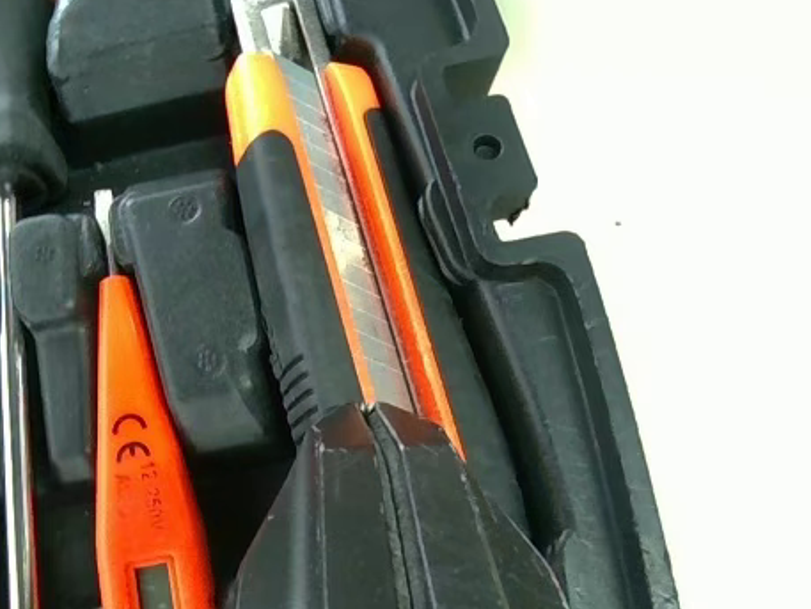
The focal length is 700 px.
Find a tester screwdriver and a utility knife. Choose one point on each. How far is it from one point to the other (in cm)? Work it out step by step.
Tester screwdriver: pixel (146, 551), depth ≈ 10.9 cm
Utility knife: pixel (314, 229), depth ≈ 11.5 cm
Difference across the image ≈ 5.8 cm
Depth difference = 11.5 - 10.9 = 0.6 cm
Straight-line distance = √(difference across the image² + depth difference²) = √(5.8² + 0.6²) = 5.8 cm
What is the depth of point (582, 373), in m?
0.11
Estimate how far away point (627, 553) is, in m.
0.10
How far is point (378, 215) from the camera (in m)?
0.12
